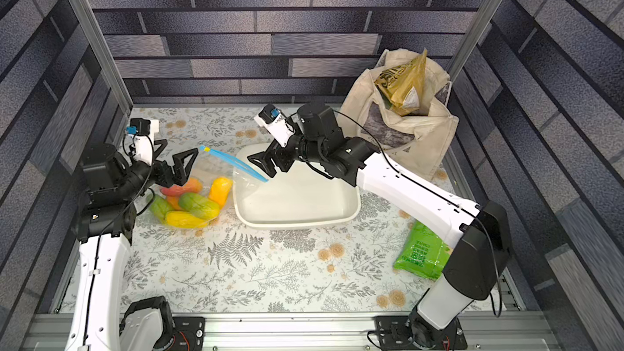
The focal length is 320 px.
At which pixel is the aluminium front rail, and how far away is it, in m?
(302, 336), 0.774 m
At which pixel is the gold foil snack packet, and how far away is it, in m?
(399, 85), 0.948 m
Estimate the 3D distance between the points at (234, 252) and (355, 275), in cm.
32.7
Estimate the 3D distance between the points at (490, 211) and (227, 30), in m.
0.851
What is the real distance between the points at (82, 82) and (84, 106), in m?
0.076
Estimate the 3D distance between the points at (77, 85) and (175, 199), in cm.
45.3
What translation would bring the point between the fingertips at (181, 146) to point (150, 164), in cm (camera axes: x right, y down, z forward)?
-3.9, 3.3, -9.1
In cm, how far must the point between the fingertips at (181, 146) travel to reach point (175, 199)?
23.5
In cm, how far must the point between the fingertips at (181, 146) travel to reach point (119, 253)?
29.2
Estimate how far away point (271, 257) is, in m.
0.874
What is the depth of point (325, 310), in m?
0.793
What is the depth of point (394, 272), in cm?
84.6
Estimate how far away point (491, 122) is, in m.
0.957
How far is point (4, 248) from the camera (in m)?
0.682
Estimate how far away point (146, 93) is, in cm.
123.7
